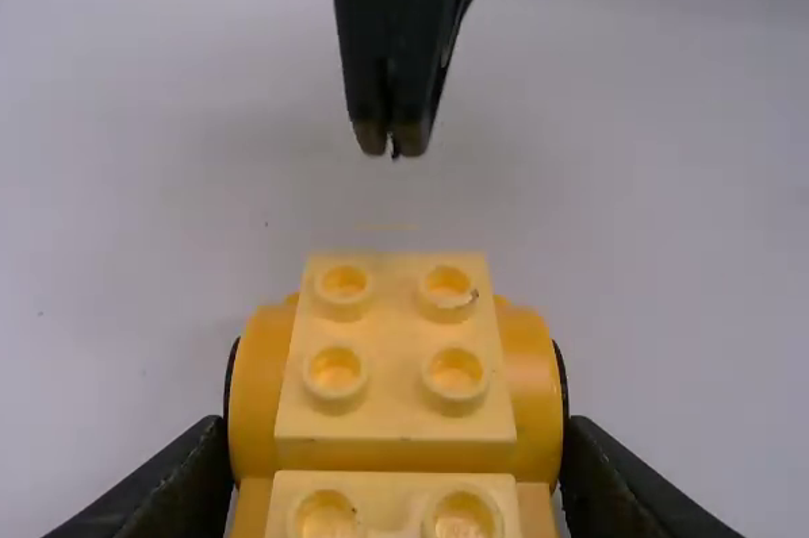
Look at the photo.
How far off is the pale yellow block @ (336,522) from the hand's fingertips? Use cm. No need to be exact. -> The pale yellow block @ (336,522) is 3 cm away.
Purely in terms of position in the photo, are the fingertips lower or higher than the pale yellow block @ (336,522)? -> The fingertips are higher in the photo.
